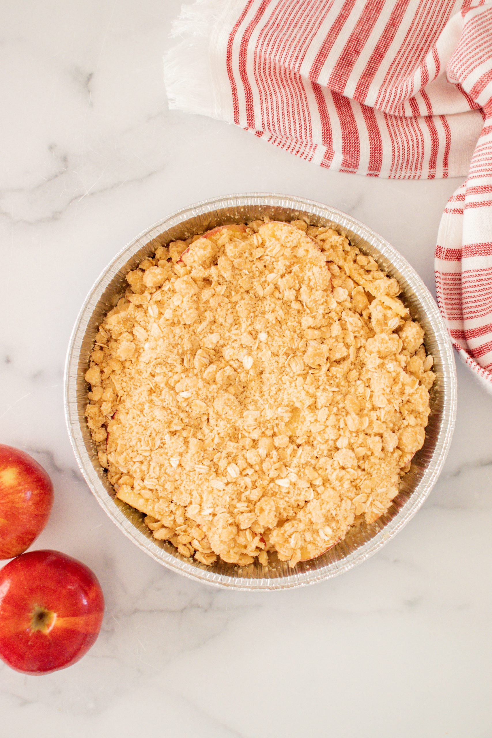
### 100 millimetres: is the aluminum pie pan at pixel [409, 482] wider than that? Yes or no?
yes

